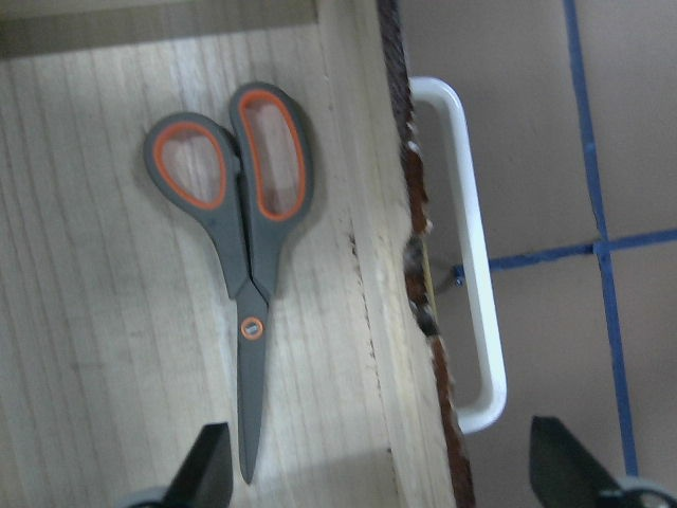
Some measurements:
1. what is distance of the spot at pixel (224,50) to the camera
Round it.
Around 10 in.
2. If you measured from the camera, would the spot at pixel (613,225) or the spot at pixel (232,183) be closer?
The spot at pixel (232,183).
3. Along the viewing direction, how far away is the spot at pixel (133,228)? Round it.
Around 9 in.
